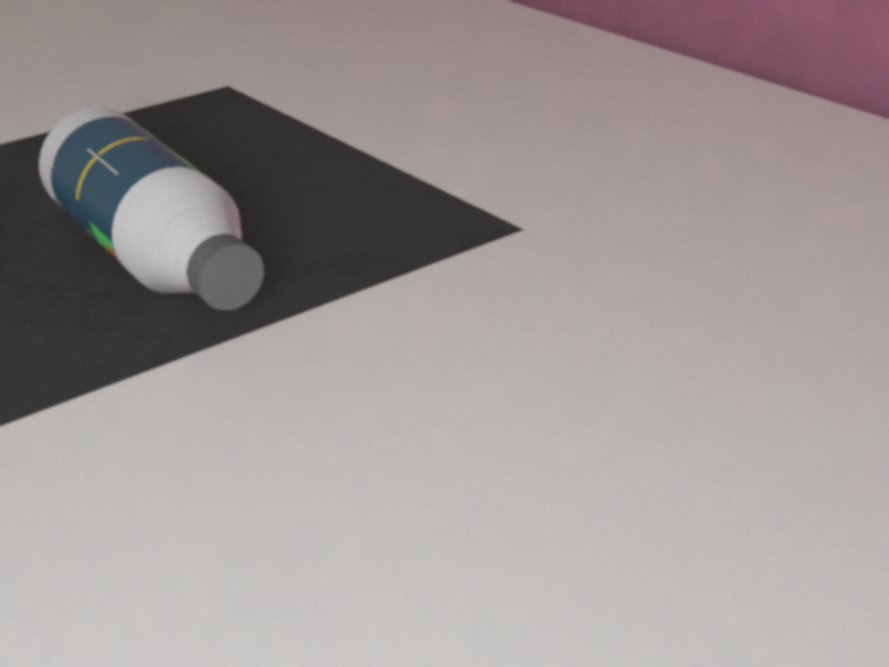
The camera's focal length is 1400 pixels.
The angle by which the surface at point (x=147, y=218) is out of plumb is 37°.
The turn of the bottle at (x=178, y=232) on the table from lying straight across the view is 56°.
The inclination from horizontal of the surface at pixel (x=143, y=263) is 83°.
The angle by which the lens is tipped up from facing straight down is 60°.
